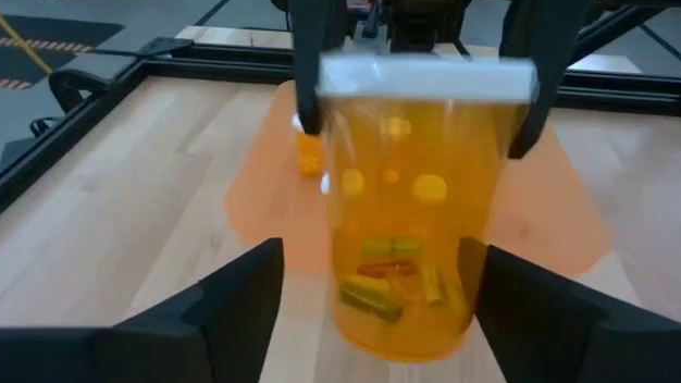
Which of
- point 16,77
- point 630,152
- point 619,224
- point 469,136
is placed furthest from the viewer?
point 16,77

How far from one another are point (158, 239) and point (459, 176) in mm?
290

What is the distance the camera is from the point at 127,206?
1.048ft

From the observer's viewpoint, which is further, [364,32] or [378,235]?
[364,32]

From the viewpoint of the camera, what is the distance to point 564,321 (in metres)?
0.06

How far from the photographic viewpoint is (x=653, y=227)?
0.31 meters

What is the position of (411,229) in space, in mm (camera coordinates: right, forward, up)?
(15, 73, -8)

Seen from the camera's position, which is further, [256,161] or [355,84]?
[256,161]

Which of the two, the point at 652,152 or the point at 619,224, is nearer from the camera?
the point at 619,224

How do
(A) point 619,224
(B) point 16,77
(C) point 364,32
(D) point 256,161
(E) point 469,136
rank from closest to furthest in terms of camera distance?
(E) point 469,136 → (D) point 256,161 → (A) point 619,224 → (C) point 364,32 → (B) point 16,77

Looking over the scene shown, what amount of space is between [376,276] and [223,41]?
0.58 meters

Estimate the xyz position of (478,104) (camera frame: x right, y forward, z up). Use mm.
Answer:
(24, 61, 15)

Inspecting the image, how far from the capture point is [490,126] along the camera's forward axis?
6.3 cm

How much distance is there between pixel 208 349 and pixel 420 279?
4.4cm

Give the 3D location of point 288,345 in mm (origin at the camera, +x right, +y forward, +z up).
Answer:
(-35, 234, -103)

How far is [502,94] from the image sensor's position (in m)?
0.06

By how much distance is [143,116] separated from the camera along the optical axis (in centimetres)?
41.9

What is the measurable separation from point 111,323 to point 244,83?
13.21 inches

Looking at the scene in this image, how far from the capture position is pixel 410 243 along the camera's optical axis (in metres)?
0.07

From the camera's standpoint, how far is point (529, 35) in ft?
0.26

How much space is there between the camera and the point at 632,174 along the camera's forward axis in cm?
36.0

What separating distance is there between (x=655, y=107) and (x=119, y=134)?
0.65 m
